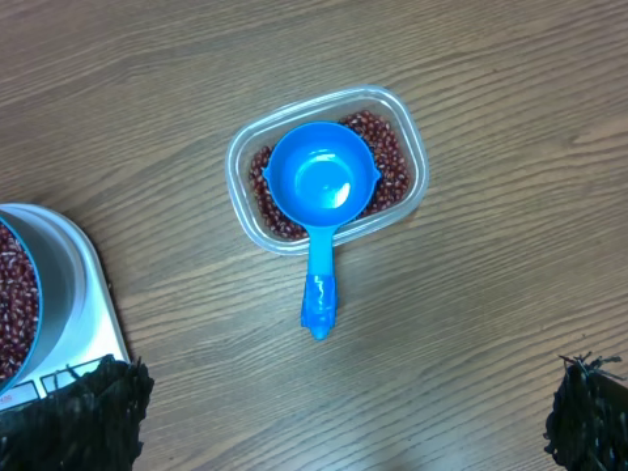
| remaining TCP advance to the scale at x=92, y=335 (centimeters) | 23.3 |
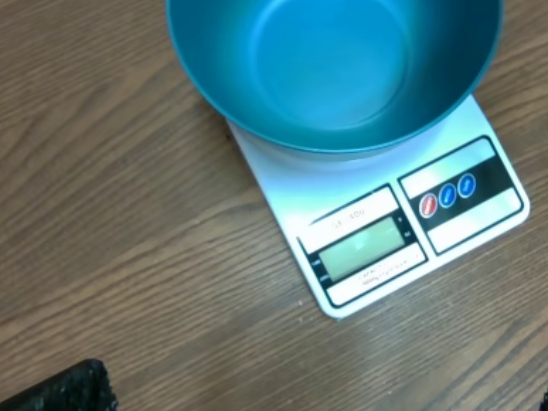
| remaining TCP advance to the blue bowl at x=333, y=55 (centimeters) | 23.7 |
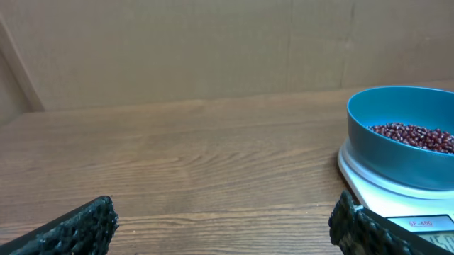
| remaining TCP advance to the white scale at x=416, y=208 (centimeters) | 11.9 |
